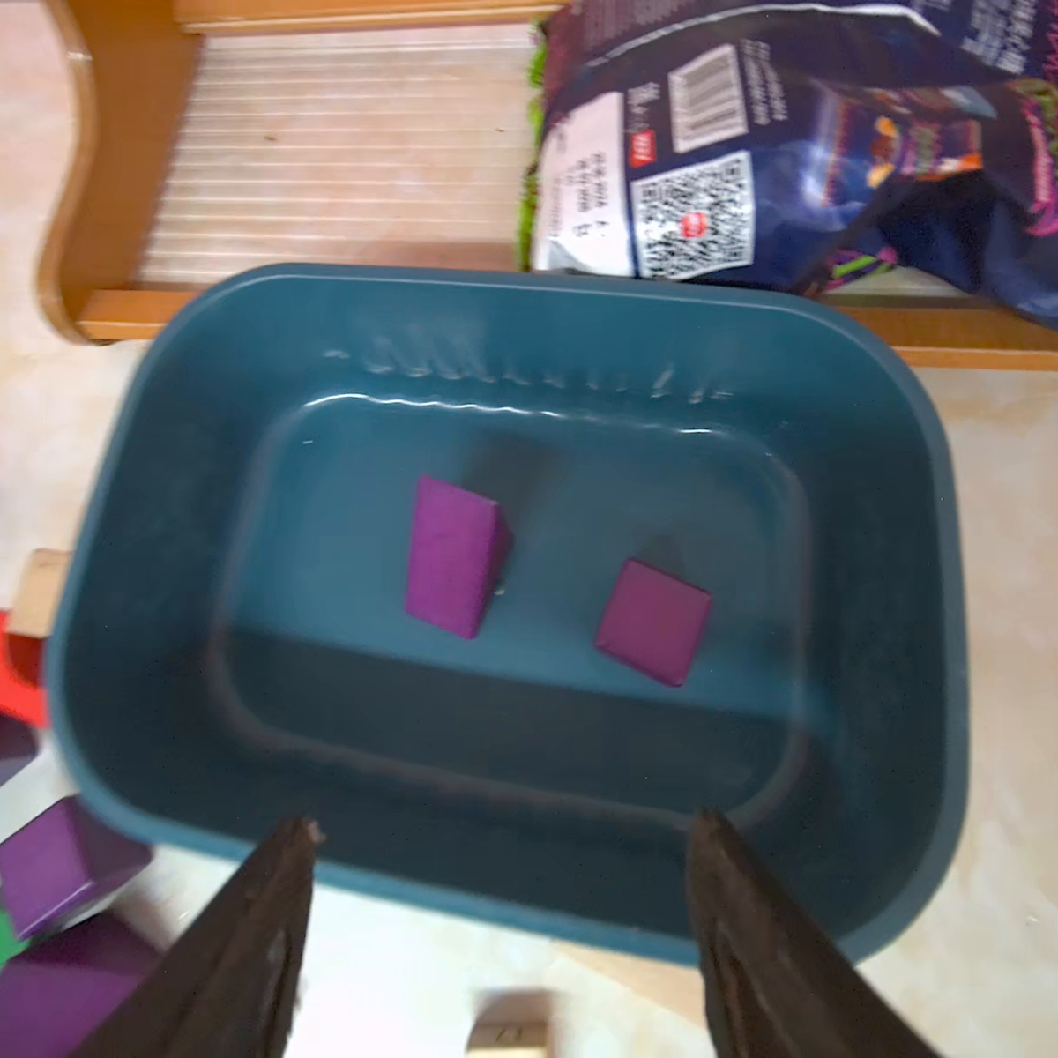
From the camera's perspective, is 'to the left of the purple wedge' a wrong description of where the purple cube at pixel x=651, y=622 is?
yes
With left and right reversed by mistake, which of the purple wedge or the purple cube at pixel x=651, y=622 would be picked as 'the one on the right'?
the purple wedge
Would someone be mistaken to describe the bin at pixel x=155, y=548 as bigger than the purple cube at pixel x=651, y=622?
no
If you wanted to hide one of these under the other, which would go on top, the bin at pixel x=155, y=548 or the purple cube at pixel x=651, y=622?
the bin
